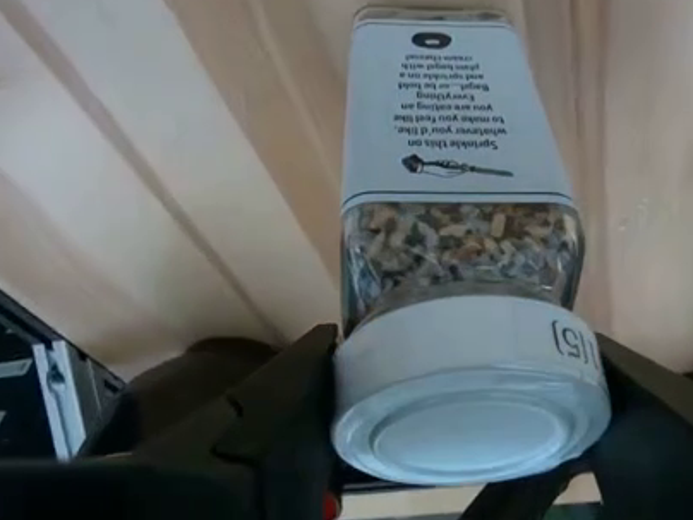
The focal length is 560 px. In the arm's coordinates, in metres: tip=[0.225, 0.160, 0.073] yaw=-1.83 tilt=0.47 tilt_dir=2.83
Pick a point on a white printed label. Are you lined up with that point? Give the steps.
White printed label: at (453, 133)
Where the gripper would land: (463, 353)
Gap right in the picture ≈ -0.003 m
Gap up in the picture ≈ 0.032 m
Picture right, in the arm's axes = (cos(yaw), sin(yaw)) = (cos(-1.83), sin(-1.83)) = (-0.256, -0.967)
Picture up, in the arm's axes = (-sin(yaw), cos(yaw)) = (0.967, -0.256)
Move = gap right × picture right + gap up × picture up = -0.003 × (-0.256, -0.967) + 0.032 × (0.967, -0.256) = (0.032, -0.005) m
Goal = tip + move = (0.225, 0.160) + (0.032, -0.005) = (0.257, 0.155) m
Length of the move = √(0.032² + (-0.005)²) = 0.032 m
Lined up (within 0.02 m)? 0.032 ≥ 0.02, so no
